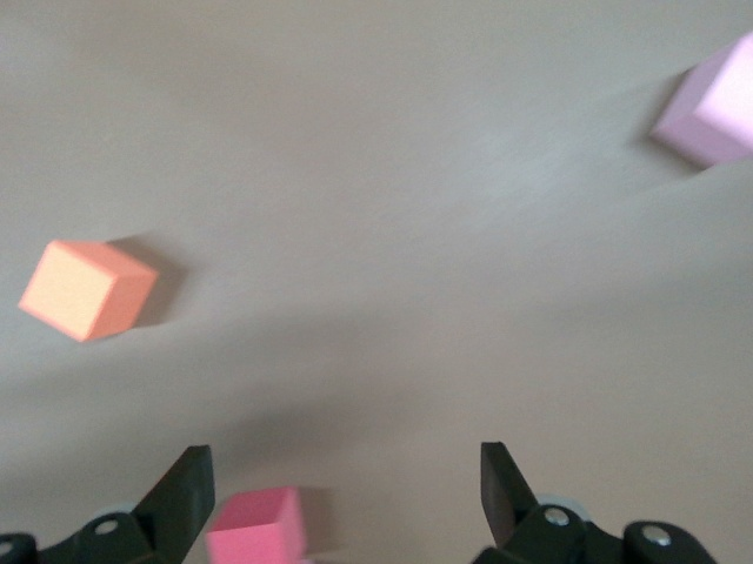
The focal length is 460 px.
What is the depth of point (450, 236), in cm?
40.3
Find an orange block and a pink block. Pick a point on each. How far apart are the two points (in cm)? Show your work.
Orange block: pixel (87, 288), depth ≈ 35.7 cm
Pink block: pixel (257, 529), depth ≈ 36.4 cm
Offset in the image plane ≈ 23.5 cm
Depth offset = 36.4 - 35.7 = 0.7 cm
Total distance = sqrt(offset in the image plane^2 + depth offset^2) = sqrt(23.5^2 + 0.7^2) = 23.5 cm
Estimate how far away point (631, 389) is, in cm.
40.4
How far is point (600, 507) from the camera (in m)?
0.413
